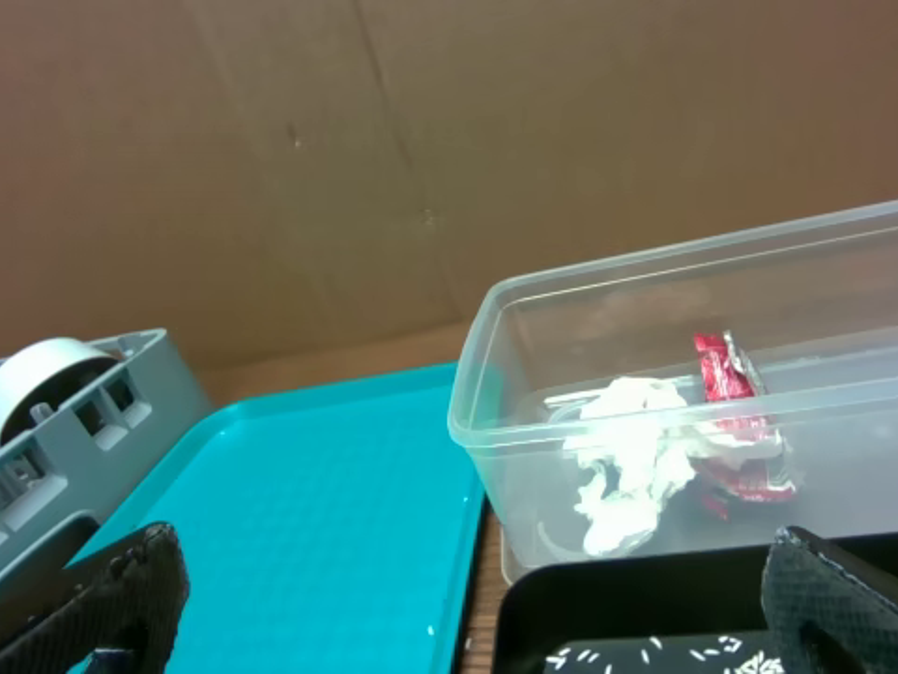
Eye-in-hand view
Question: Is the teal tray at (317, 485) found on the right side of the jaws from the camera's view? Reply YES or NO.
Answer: NO

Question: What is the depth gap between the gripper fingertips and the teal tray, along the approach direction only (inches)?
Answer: Around 12 in

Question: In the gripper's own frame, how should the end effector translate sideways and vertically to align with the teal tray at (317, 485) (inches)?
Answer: 5 in to the left, 9 in down

